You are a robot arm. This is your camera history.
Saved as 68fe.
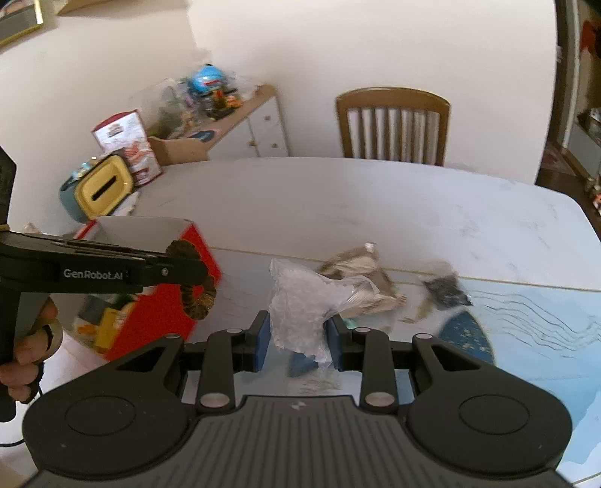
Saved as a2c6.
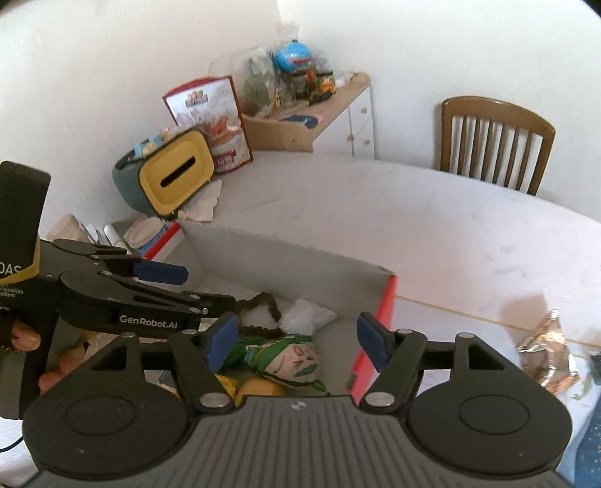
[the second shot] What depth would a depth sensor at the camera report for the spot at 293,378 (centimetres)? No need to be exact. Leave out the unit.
24
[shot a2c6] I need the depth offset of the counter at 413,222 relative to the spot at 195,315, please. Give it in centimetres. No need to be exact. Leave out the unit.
26
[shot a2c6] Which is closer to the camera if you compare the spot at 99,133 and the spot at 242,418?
spot at 242,418
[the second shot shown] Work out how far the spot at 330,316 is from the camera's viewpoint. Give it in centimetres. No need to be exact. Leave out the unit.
31
